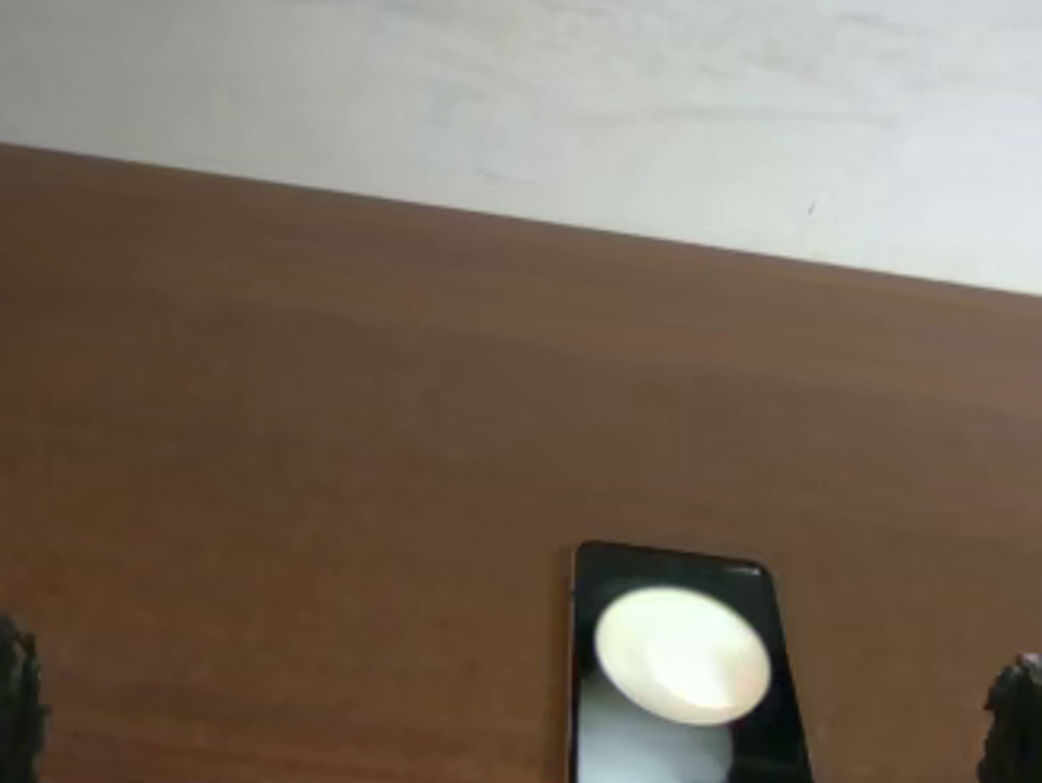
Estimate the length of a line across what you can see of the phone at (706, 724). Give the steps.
True size ≈ 7.0 cm
Edge pixels: (573, 724), (800, 724)
Size in pixels = 800 − 573 = 227 px
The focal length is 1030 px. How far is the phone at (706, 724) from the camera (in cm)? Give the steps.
Distance from the camera = focal length × true size ÷ size in pixels = 1030 × 7.0 ÷ 227 = 31.8 cm
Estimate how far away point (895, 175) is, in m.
0.596
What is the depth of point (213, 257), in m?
0.533
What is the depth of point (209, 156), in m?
0.627
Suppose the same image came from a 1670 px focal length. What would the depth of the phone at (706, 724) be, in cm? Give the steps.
Distance from the camera = focal length × true size ÷ size in pixels = 1670 × 7.0 ÷ 227 = 51.5 cm
